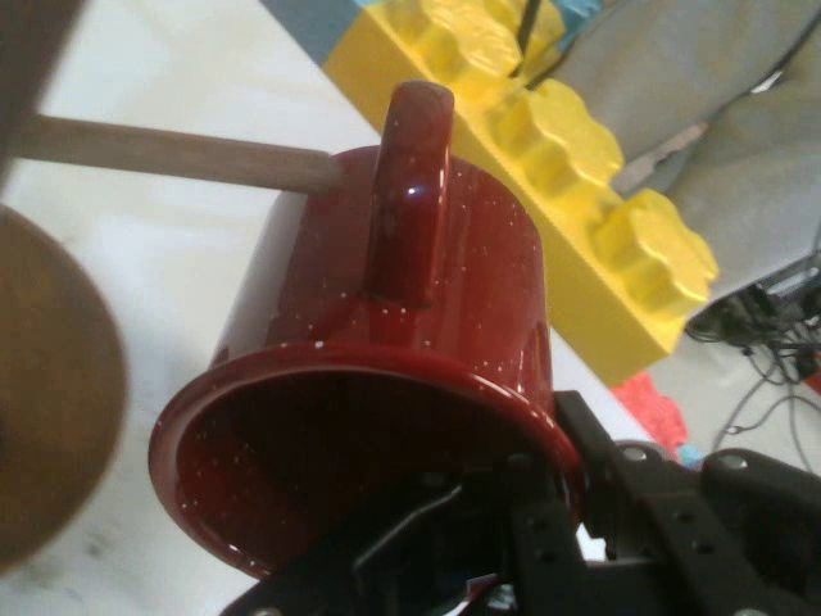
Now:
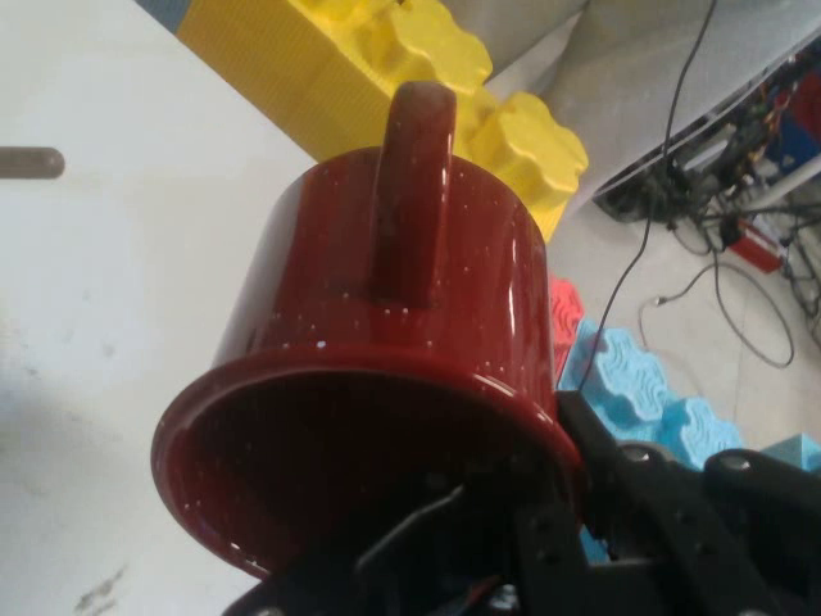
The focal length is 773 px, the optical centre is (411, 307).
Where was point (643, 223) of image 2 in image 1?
[719, 345]
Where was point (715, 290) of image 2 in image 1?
[789, 425]
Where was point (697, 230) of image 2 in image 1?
[773, 358]
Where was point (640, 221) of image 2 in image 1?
[717, 342]
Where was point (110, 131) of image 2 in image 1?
hidden
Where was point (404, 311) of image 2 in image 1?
moved
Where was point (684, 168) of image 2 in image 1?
[768, 292]
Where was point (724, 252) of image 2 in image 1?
[799, 384]
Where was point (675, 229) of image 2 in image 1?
[751, 354]
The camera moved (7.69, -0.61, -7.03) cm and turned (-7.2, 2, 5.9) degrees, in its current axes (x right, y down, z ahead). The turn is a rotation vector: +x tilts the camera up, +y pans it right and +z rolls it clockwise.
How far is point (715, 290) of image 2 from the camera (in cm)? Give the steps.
In image 1: (789, 425)
Lens distortion: small
With the camera's turn undone = (789, 425) rotated by (7.2, -2, -5.9) degrees = (758, 289)
Shift in x = 758 - 715 = 43 px
Pixels from centre = 758 - 411 = 347 px
Depth = (focal length × move right - pixels from centre × move ahead) / shift = (773 × 7.69 - 347 × (-7.03)) / 43 = (5944.37 - (-2439.41)) / 43 = 8383.78 / 43 = 195.0 cm
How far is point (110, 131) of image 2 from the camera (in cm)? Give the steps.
In image 1: hidden, so can't triangulate
Depth ≈ 44.4 cm
